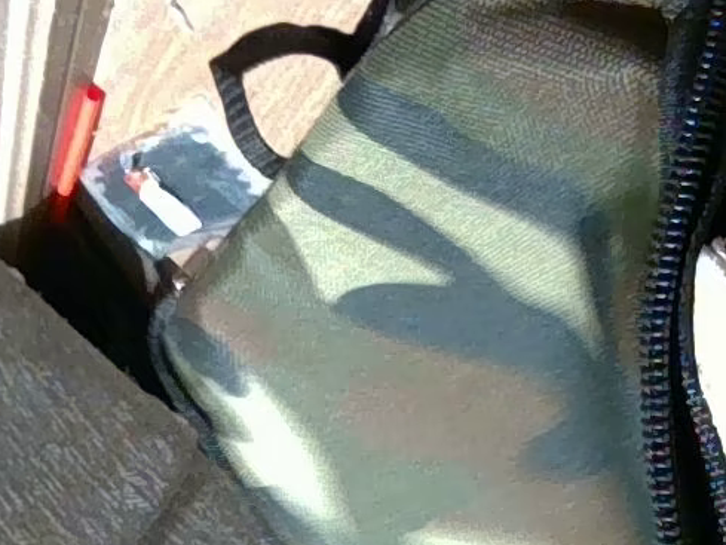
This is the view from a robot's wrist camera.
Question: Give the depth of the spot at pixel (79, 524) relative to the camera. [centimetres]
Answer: Approx. 69.0 cm.

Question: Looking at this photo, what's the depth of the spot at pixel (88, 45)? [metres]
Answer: Approx. 0.585 m.

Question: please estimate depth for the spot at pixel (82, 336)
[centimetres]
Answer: Approx. 78.2 cm.

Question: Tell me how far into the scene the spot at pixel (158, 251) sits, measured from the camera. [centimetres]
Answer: Approx. 78.2 cm.

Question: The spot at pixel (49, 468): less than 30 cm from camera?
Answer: No.

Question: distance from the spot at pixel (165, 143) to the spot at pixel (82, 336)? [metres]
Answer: Approx. 0.226 m.

